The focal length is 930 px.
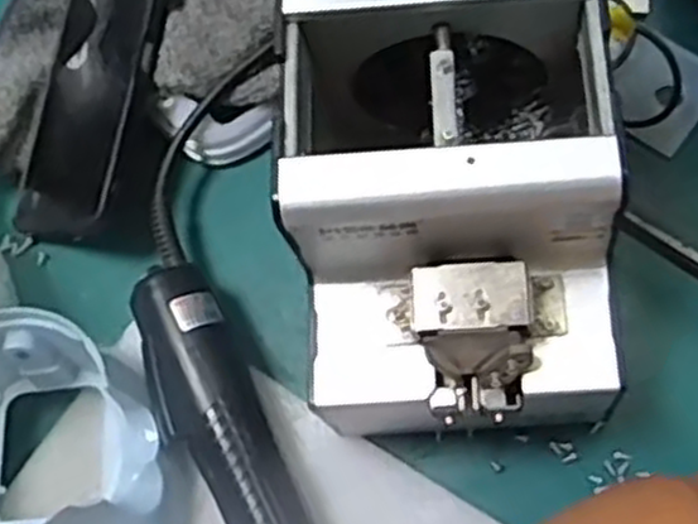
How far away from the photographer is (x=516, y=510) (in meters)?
0.42

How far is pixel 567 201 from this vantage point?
0.32 metres

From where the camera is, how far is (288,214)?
333 mm

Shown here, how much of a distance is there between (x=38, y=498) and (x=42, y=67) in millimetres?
228

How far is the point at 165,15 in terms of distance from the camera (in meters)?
0.48

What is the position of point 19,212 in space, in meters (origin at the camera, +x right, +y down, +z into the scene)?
(-0.174, -0.027, 0.520)

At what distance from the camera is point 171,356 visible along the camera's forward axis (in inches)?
16.76

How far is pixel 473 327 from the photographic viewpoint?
0.35 m

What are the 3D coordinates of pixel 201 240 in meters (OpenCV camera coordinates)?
(-0.075, -0.011, 0.493)

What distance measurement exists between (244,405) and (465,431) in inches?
4.04

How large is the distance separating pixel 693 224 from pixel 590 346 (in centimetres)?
12.9

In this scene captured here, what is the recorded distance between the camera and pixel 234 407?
421 mm

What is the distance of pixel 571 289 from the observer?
0.37 metres

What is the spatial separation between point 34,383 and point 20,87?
0.17 m

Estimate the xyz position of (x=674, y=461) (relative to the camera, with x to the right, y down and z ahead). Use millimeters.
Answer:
(151, 92, 418)

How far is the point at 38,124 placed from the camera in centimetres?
51.8

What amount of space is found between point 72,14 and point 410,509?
331 mm
